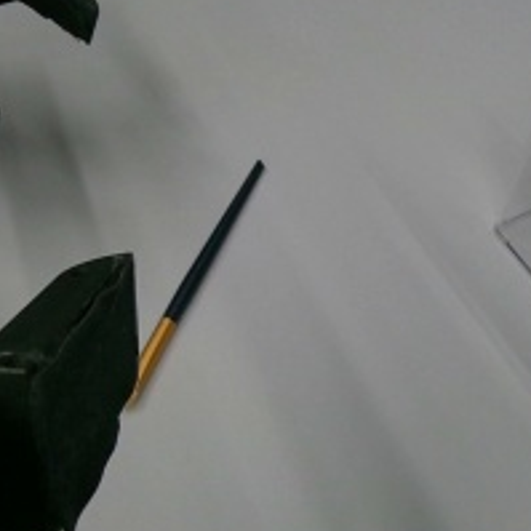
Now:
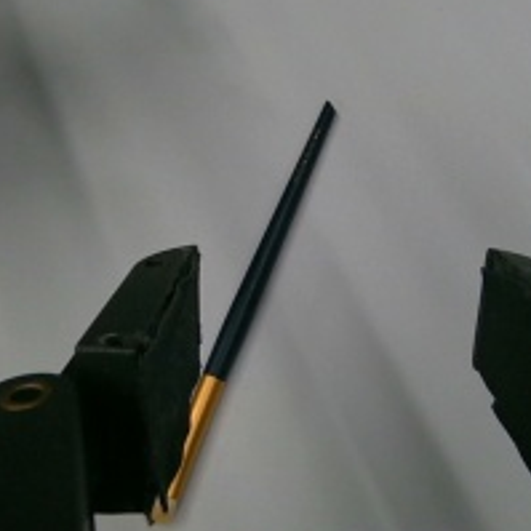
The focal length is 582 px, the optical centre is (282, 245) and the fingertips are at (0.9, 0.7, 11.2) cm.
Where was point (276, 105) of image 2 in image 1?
[224, 161]
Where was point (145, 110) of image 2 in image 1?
[136, 164]
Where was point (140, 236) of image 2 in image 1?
[126, 240]
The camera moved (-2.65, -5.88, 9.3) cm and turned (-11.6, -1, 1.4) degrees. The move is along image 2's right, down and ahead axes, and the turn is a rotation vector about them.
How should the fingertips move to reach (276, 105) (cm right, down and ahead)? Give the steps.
Match in image 1: (224, 161)
Lens distortion: small
Corrected for the turn = (224, 161) rotated by (11.6, 1, -1.4) degrees = (228, 37)
Shift in y = 37 - 105 = -68 px
Pixels from centre = 37 - 245 = -208 px
Depth = (focal length * move down - pixels from centre * move ahead) / shift = (582 * (-5.88) - (-208) * 9.3) / (-68) = (-3422.16 - (-1934.4)) / (-68) = -1487.76 / (-68) = 21.9 cm
Right of the camera = (x - centre x) * depth / focal length = (276 - 282) * 21.9 / 582 = -0.2 cm
Down from the camera = (y - centre y) * depth / focal length = (105 - 245) * 21.9 / 582 = -5.3 cm
From the fingertips = (right, down, depth) - fingertips = (-0.2, -5.3, 21.9) - (0.9, 0.7, 11.2) = (-1.1, -6.0, 10.7) cm
Between the fingers? no
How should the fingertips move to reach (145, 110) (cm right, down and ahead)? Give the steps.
Match in image 1: (136, 164)
Lens distortion: small
Corrected for the turn = (136, 164) rotated by (11.6, 1, -1.4) degrees = (136, 43)
Shift in y = 43 - 110 = -67 px
Pixels from centre = 43 - 245 = -202 px
Depth = (focal length * move down - pixels from centre * move ahead) / shift = (582 * (-5.88) - (-202) * 9.3) / (-67) = (-3422.16 - (-1878.6)) / (-67) = -1543.56 / (-67) = 23.0 cm
Right of the camera = (x - centre x) * depth / focal length = (145 - 282) * 23.0 / 582 = -5.4 cm
Down from the camera = (y - centre y) * depth / focal length = (110 - 245) * 23.0 / 582 = -5.3 cm
From the fingertips = (right, down, depth) - fingertips = (-5.4, -5.3, 23.0) - (0.9, 0.7, 11.2) = (-6.3, -6.0, 11.8) cm
Between the fingers? no
